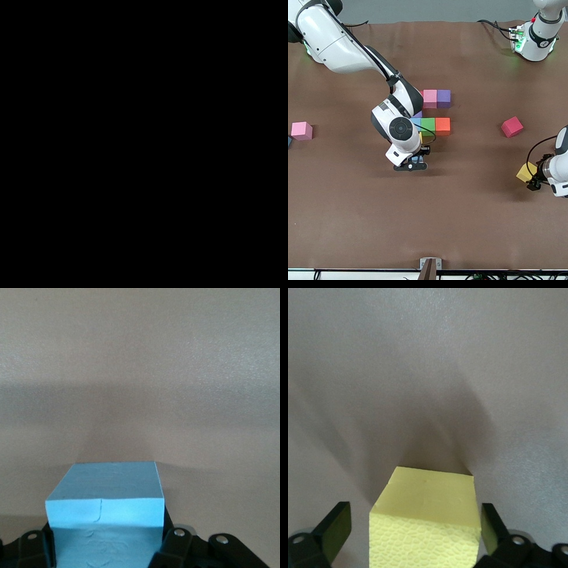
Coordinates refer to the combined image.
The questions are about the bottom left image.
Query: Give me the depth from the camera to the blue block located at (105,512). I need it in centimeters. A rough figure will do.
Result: I'd estimate 12 centimeters.
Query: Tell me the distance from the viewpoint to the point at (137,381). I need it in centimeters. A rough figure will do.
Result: The depth is 16 centimeters.
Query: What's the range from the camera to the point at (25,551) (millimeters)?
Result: The depth is 96 millimeters.
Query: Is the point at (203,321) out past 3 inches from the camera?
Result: yes
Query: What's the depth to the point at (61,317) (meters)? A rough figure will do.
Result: Looks like 0.15 meters.
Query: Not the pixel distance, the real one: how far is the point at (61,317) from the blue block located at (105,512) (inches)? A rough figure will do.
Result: Straight line: 5 inches.
